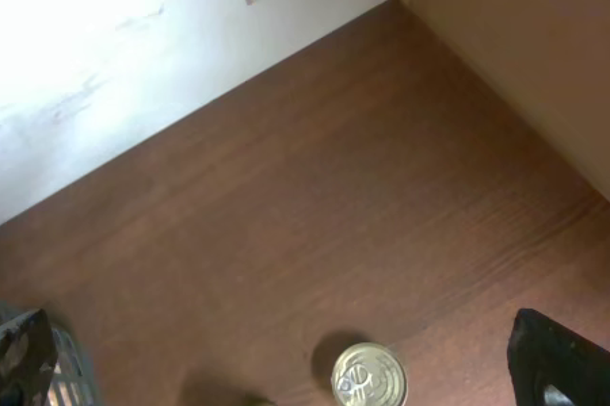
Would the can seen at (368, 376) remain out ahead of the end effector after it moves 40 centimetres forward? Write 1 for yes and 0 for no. 0
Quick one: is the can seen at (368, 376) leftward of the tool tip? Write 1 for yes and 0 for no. 0
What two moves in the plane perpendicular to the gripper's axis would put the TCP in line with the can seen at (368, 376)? 8.3 centimetres right and 30.2 centimetres down
